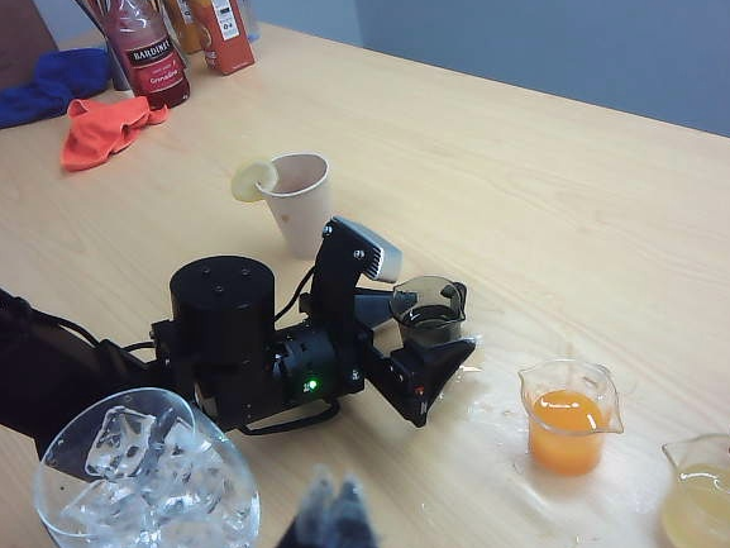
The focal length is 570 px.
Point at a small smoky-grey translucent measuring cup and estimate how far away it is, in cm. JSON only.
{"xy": [428, 308], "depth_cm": 46.8}
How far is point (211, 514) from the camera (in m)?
0.252
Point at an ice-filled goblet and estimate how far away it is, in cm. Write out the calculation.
Location: (151, 492)
Edges: (36, 480), (254, 480)
Size in the image = 254 − 36 = 218 px
Physical size ≈ 8.7 cm
Distance = focal length × physical size ÷ size in the image = 570 × 8.7 ÷ 218 = 22.7 cm
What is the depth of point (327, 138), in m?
0.794
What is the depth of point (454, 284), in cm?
48.1
